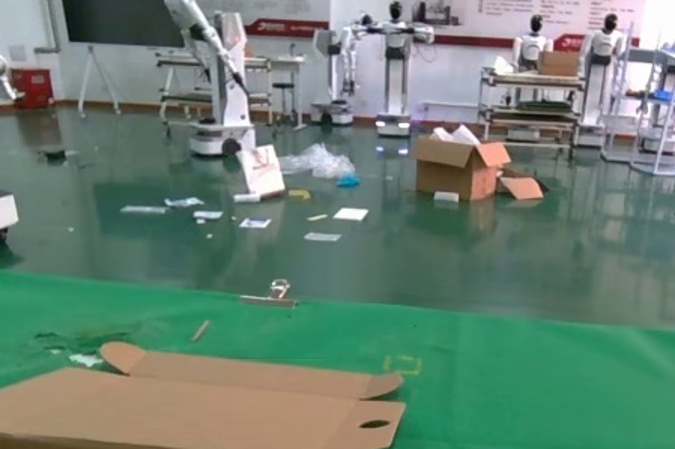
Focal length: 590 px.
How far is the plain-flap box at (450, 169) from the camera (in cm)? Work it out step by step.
Real span ≈ 55.6 cm
Opposite edges: (417, 167), (497, 172)
Apparent span = √((497 - 417)² + (172 - 167)²) = 80 px
Distance = focal length · real span / apparent span = 590 · 55.6 / 80 = 410.1 cm
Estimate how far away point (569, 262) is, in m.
3.136
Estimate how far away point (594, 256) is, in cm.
324.2
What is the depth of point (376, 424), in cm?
47.8
